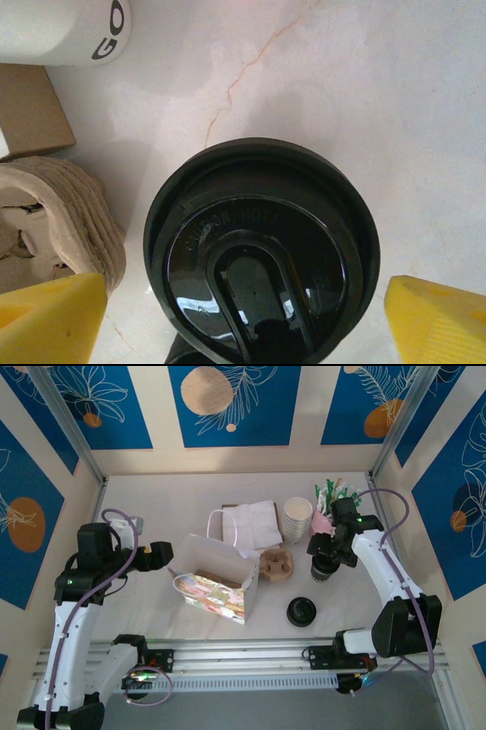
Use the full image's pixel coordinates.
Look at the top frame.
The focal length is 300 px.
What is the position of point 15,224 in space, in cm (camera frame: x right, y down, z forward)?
(-15.2, 2.8, 19.9)

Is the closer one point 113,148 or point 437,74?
point 437,74

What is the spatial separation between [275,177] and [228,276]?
0.036 metres

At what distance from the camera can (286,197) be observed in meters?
0.091

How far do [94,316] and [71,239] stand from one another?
87 millimetres

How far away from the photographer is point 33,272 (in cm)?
20.0

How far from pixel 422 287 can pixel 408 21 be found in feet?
0.556

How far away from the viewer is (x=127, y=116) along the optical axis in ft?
0.709

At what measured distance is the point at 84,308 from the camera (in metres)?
0.084

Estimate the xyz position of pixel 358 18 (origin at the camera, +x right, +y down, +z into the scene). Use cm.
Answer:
(7.2, -10.2, 18.3)

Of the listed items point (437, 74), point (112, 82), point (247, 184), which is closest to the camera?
point (247, 184)

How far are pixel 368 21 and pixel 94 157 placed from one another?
0.693 ft

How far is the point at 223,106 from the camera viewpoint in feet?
0.676

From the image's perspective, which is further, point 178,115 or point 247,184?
point 178,115

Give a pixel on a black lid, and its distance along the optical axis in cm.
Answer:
(262, 251), 9.6 cm

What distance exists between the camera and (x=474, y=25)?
17.6 centimetres

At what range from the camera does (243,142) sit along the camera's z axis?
0.338 feet

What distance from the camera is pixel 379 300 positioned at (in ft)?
0.743
